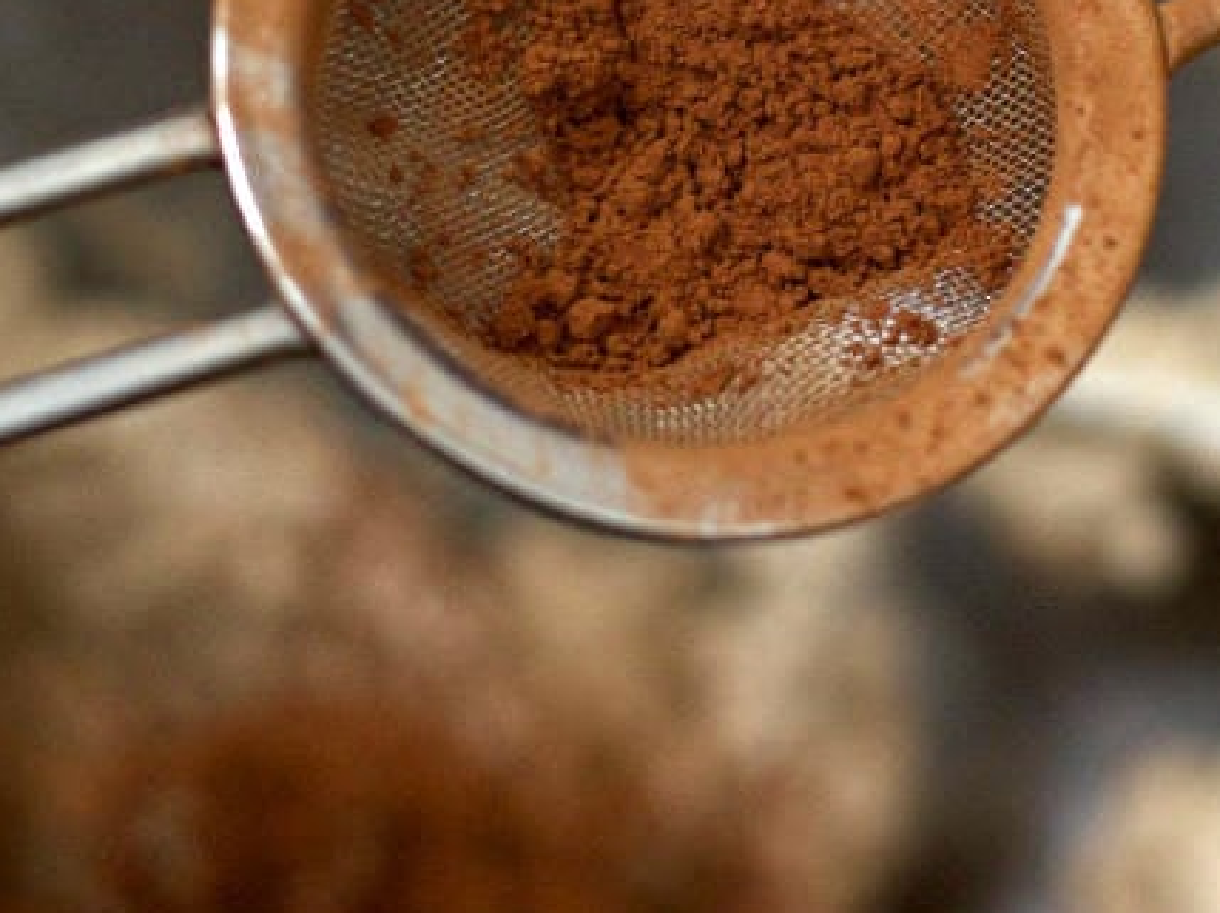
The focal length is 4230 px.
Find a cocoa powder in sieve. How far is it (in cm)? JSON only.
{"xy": [723, 146], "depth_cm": 32.1}
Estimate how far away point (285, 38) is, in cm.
30.2
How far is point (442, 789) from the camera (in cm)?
45.7
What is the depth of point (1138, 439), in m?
0.471
